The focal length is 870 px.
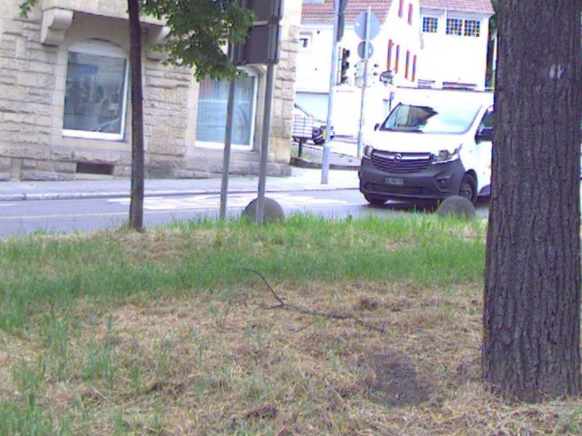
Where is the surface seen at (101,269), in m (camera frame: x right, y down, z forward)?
(-1.38, 0.36, 6.22)

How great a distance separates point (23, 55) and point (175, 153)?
4.18 meters

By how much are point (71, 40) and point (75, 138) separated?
2.08 metres

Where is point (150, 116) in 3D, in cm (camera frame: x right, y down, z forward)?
(-322, -221, 1945)

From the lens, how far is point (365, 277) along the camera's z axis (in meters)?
6.24

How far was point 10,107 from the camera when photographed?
57.5 ft

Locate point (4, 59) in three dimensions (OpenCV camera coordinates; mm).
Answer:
(-5955, -3151, 17347)

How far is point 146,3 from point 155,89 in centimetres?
1081

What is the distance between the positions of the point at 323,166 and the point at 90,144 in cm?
706

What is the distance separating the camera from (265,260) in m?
6.54

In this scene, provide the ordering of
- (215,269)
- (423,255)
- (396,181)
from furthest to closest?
(396,181)
(423,255)
(215,269)

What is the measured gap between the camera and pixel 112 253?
685 cm

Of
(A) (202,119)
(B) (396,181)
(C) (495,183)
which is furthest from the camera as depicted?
(A) (202,119)

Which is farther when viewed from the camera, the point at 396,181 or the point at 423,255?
the point at 396,181

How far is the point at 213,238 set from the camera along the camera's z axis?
25.9 ft

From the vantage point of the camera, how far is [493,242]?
4.18 metres

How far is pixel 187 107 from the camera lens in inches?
788

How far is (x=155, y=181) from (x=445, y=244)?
10.7m

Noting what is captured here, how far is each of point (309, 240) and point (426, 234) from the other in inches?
55.8

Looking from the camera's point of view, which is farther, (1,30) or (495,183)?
(1,30)

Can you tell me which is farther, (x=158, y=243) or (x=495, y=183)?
(x=158, y=243)

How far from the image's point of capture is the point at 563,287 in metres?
6.35

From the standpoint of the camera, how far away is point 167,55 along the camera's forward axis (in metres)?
8.56
